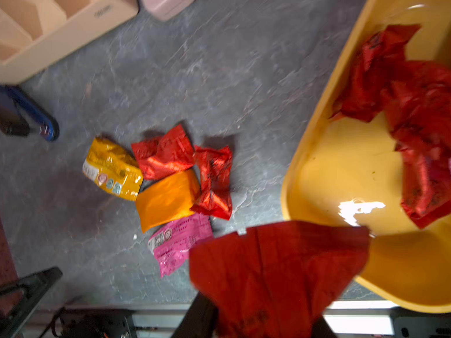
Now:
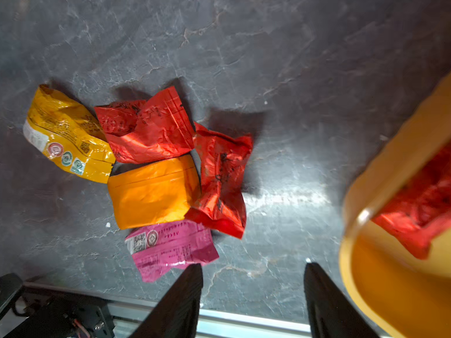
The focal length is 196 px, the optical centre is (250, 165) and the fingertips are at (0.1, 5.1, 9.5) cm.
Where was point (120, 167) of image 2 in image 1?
[145, 185]
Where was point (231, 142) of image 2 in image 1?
[216, 153]
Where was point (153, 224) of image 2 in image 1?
[168, 222]
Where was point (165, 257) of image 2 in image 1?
[177, 245]
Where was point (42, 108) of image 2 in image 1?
[96, 151]
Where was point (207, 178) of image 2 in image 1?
[204, 182]
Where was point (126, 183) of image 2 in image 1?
[150, 194]
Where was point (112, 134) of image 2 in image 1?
[141, 158]
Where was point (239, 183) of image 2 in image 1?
[227, 184]
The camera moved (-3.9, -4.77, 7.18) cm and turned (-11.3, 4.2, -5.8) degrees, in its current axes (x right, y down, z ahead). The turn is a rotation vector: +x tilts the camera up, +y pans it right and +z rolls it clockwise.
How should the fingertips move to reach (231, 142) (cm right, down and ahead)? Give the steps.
Match in image 1: (216, 153)
Lens distortion: small
Without the rotation = (216, 153) rotated by (11.3, -4.2, 5.8) degrees = (203, 108)
Parallax in y = 108 − 142 = -34 px
Pixels from centre = 108 − 165 = -57 px
Depth = (focal length × move down − pixels from centre × move ahead) ÷ parallax = (196 × (-4.77) − (-57) × 7.18) ÷ (-34) = (-934.92 − (-409.26)) ÷ (-34) = -525.66 ÷ (-34) = 15.5 cm
Right of the camera = (x − centre x) × depth ÷ focal length = (231 − 250) × 15.5 ÷ 196 = -1.5 cm
Down from the camera = (y − centre y) × depth ÷ focal length = (142 − 165) × 15.5 ÷ 196 = -1.8 cm
From the fingertips = (right, down, depth) − fingertips = (-1.5, -1.8, 15.5) − (0.1, 5.1, 9.5) = (-1.6, -6.9, 6.0) cm
If I closed now, would that point be between the fingertips? no
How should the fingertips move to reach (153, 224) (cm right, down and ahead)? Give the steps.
Match in image 1: (168, 222)
Lens distortion: small
Without the rotation = (168, 222) rotated by (11.3, -4.2, 5.8) degrees = (150, 174)
Parallax in y = 174 − 224 = -50 px
Pixels from centre = 174 − 165 = 9 px
Depth = (focal length × move down − pixels from centre × move ahead) ÷ parallax = (196 × (-4.77) − 9 × 7.18) ÷ (-50) = (-934.92 − 64.62) ÷ (-50) = -999.54 ÷ (-50) = 20.0 cm
Right of the camera ≈ -9.9 cm
Down from the camera ≈ 5.6 cm
From the fingertips = (right, down, depth) − fingertips = (-9.9, 5.6, 20.0) − (0.1, 5.1, 9.5) = (-10.0, 0.5, 10.5) cm
If I closed now, would that point be between the fingertips? no
